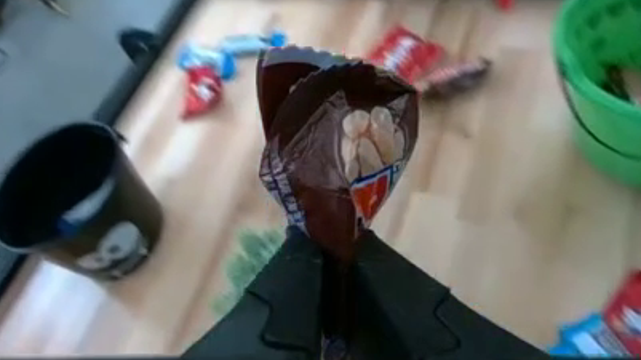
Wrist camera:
Question: Depth estimate for the brown candy at <338, 152>, please. (in cm)
Answer: 9.4 centimetres

Question: Tell me the distance from the camera to pixel <485, 92>. (in cm)
Answer: 54.9 centimetres

Question: Taking 24 centimetres as the threshold, is pixel <222, 215> beyond it from the camera? Yes or no?
Answer: yes

